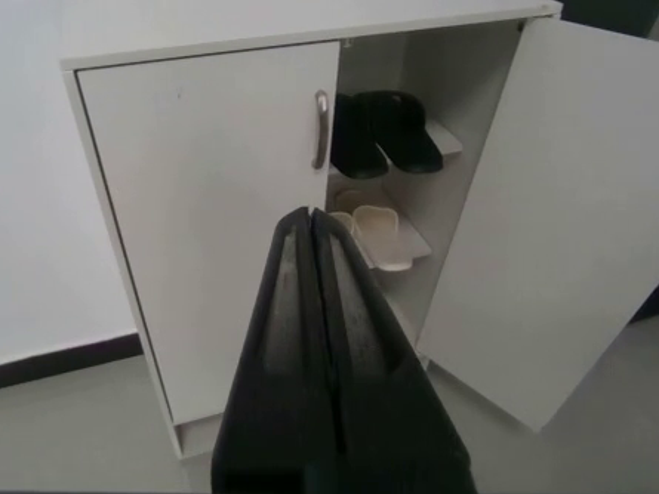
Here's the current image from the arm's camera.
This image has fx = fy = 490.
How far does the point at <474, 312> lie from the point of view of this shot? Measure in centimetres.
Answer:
76.4 cm or so.
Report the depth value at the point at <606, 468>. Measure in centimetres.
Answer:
It's roughly 94.4 cm from the lens.
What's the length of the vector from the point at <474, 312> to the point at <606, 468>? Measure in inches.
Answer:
The distance is about 17.8 in.
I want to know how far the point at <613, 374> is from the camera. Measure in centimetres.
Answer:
Approximately 108.3 cm.
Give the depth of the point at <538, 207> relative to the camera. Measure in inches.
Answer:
Approximately 24.4 in.
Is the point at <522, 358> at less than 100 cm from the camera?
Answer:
yes
